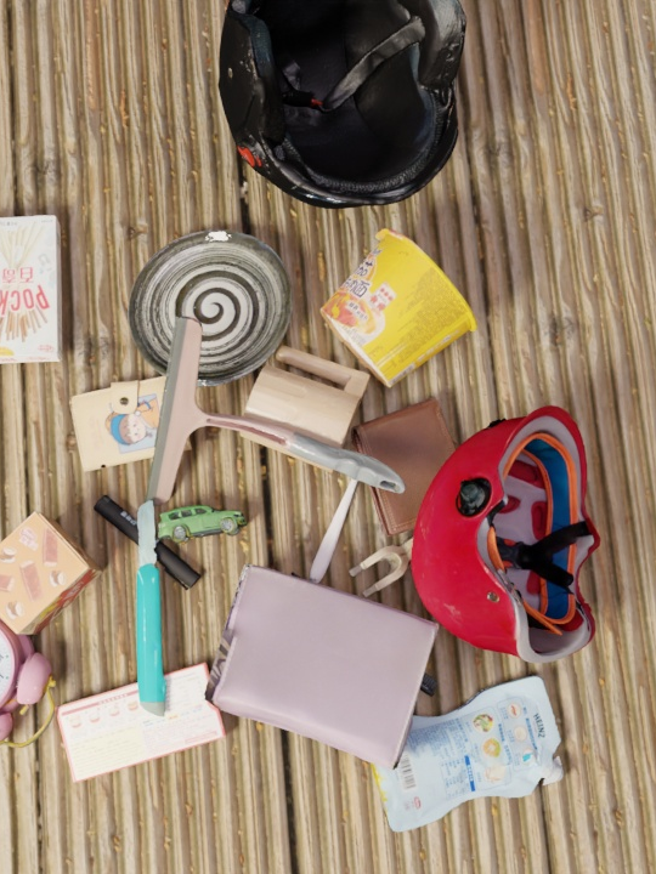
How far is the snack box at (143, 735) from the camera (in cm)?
111.0
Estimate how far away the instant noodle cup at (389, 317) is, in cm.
113.9
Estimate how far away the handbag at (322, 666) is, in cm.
107.9
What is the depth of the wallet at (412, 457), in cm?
114.9
